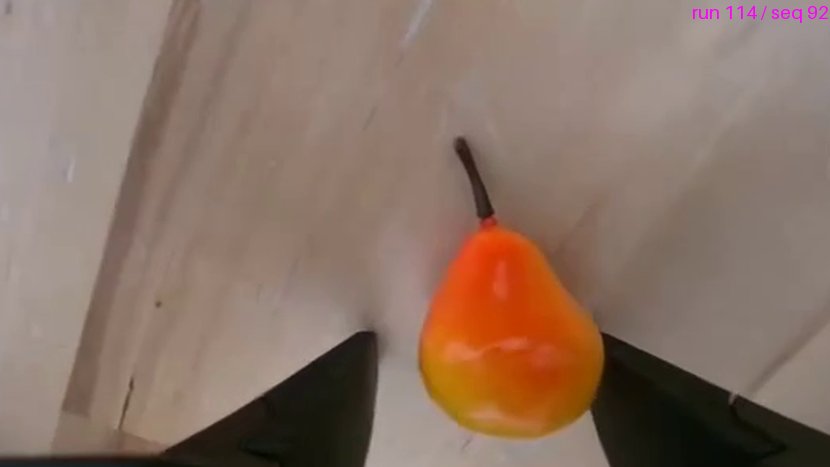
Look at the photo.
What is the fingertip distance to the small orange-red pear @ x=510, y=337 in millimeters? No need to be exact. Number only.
33

